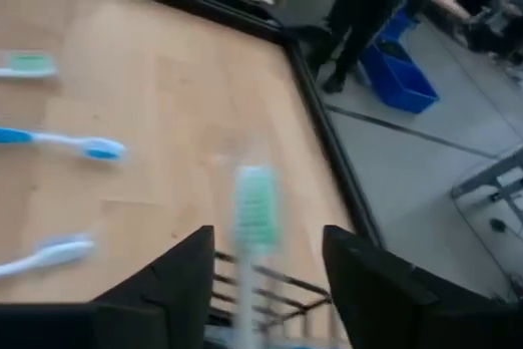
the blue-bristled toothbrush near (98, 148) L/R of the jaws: Left
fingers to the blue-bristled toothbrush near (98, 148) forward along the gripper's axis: 145 millimetres
